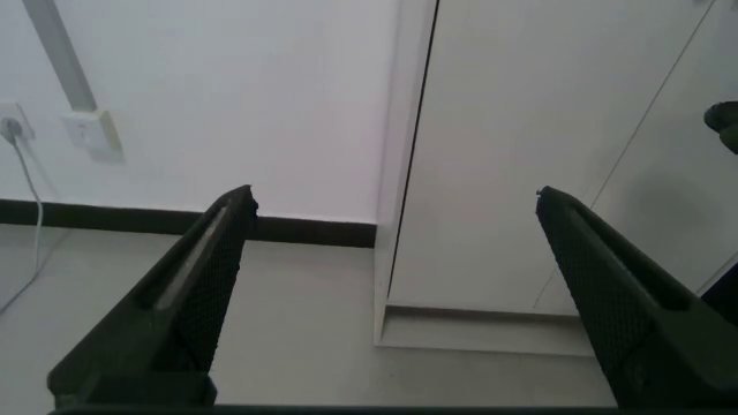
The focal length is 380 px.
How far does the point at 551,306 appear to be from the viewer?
1.693ft

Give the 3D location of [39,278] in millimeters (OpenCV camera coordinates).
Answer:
(-540, 112, 612)

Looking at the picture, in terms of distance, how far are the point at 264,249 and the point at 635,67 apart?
1.932ft

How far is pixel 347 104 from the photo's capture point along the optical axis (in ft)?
1.835

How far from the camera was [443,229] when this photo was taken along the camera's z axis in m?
0.417

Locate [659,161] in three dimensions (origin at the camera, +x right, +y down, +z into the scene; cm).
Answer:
(29.0, -4.8, 36.3)

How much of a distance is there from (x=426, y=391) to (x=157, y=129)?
0.569 m

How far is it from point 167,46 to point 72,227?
40.4 cm

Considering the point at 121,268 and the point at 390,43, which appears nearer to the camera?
the point at 390,43

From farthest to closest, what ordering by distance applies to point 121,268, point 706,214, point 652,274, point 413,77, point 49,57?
1. point 121,268
2. point 49,57
3. point 706,214
4. point 413,77
5. point 652,274

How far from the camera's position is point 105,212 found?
0.663 meters

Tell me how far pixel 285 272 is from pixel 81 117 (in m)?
0.389

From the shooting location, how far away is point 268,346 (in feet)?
1.826

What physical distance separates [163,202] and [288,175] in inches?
9.27

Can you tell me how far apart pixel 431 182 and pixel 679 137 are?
0.237 m

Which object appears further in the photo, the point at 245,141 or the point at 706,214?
the point at 245,141

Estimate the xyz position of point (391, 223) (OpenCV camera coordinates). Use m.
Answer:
(0.029, 0.014, 0.421)

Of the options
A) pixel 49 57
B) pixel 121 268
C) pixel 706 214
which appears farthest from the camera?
pixel 121 268

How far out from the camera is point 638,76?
314 mm

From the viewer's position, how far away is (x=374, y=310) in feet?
2.019

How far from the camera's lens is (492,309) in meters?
0.513

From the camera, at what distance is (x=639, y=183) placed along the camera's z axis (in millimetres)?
378

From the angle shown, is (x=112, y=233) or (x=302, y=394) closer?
(x=302, y=394)
